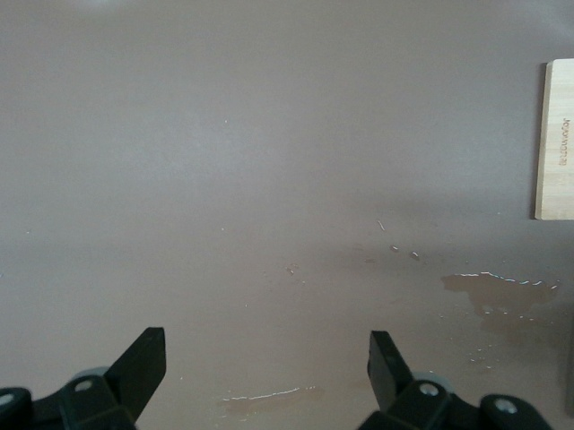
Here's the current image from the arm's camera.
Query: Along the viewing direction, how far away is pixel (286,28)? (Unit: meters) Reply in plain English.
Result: The camera sees pixel (286,28) at a depth of 0.537 metres.
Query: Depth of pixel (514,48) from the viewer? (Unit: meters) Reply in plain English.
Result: Relative to the camera, pixel (514,48) sits at a depth of 0.522 metres.
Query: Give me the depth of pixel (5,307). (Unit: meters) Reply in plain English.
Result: The distance between the lens and pixel (5,307) is 0.624 metres.
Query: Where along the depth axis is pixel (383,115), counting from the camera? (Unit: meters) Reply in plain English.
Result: The estimated depth of pixel (383,115) from the camera is 0.545 metres.
